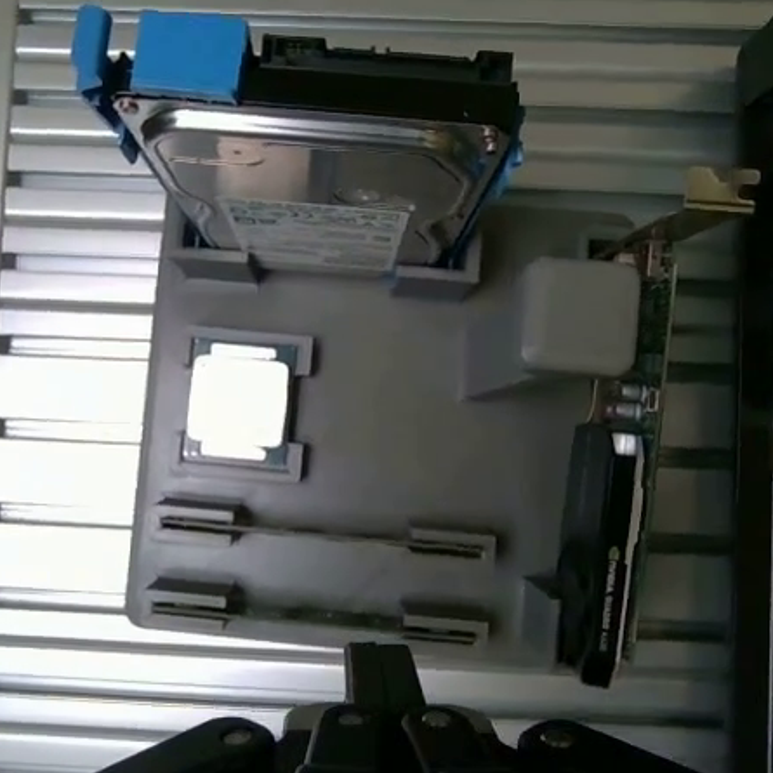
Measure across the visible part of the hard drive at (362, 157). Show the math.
Real span: about 10.9 cm
Endpoints: (108, 122), (507, 177)
Span in pixels = sqrt((507 - 108)^2 + (177 - 122)^2) = 403 px
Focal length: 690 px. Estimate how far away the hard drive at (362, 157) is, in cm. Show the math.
Depth = focal length * real span / span in pixels = 690 * 10.9 / 403 = 18.7 cm
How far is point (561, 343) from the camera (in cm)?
17.1
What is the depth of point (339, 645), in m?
0.305
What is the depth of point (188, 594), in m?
0.287
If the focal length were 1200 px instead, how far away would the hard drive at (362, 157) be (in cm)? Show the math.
Depth = focal length * real span / span in pixels = 1200 * 10.9 / 403 = 32.5 cm
